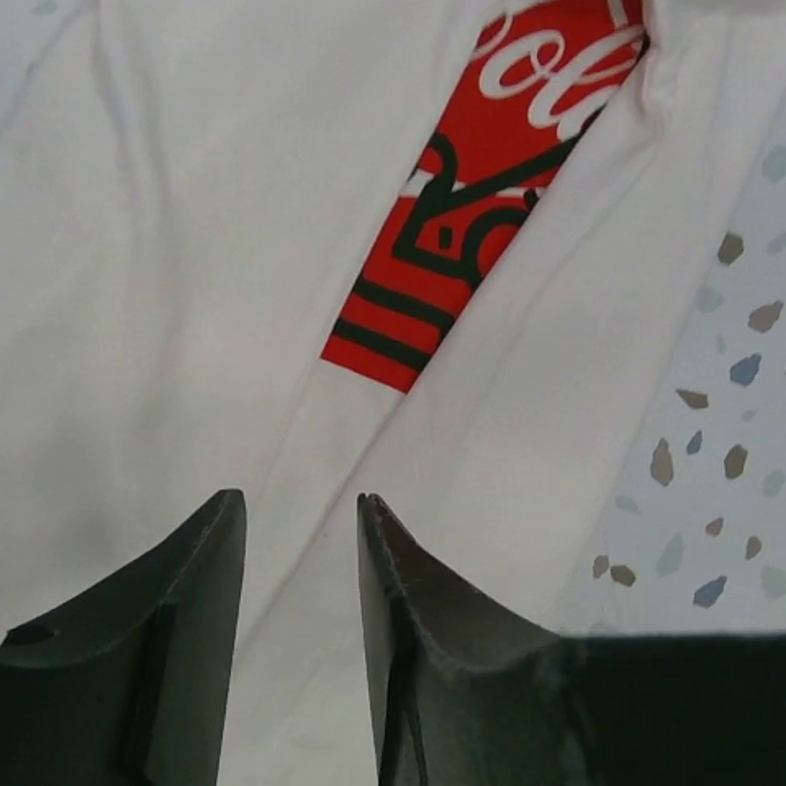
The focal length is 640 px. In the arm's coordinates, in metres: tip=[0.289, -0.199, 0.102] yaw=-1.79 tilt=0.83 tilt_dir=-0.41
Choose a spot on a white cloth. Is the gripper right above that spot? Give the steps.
White cloth: at (100, 364)
Going straight down, the gripper lands at: (259, 455)
Gap right in the image ≈ -0.056 m
Gap up in the image ≈ 0.034 m
Image right, in the arm's axes = (cos(yaw), sin(yaw)) = (cos(-1.79), sin(-1.79)) = (-0.217, -0.976)
Image up, in the arm's axes = (-sin(yaw), cos(yaw)) = (0.976, -0.217)
Move = gap right * image right + gap up * image up = -0.056 * (-0.217, -0.976) + 0.034 * (0.976, -0.217) = (0.045, 0.047) m
Goal = tip + move = (0.289, -0.199) + (0.045, 0.047) = (0.334, -0.152) m
Length of the move = sqrt(0.045^2 + 0.047^2) = 0.065 m
Lined up (within 0.02 m)? 0.065 >= 0.02, so no
